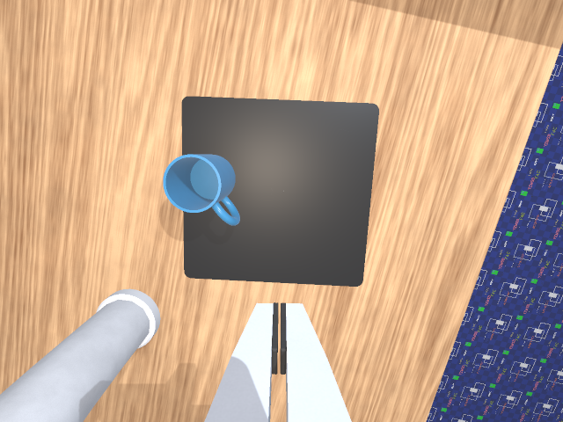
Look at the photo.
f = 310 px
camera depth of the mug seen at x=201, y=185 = 429 millimeters
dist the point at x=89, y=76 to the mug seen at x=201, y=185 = 205 millimeters
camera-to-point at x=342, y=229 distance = 439 millimeters
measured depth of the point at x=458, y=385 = 1531 millimeters
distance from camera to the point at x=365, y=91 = 406 millimeters
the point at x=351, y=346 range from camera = 472 millimeters
